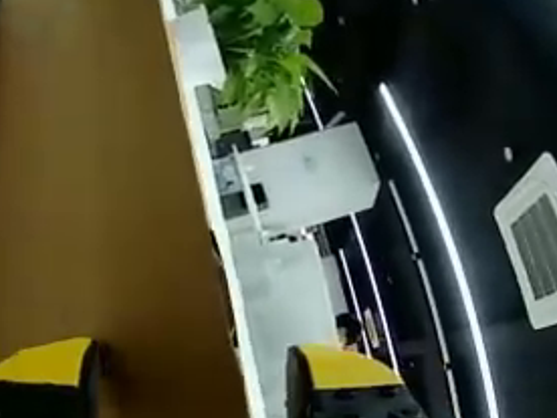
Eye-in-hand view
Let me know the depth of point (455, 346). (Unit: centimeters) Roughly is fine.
446 cm.
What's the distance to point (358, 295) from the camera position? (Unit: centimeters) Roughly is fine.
609 cm.
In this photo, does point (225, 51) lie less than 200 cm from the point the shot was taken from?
Yep.
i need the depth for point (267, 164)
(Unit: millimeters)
5877 mm.
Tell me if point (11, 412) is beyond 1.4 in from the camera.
Yep.
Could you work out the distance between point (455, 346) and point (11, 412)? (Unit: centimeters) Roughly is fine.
514 cm.
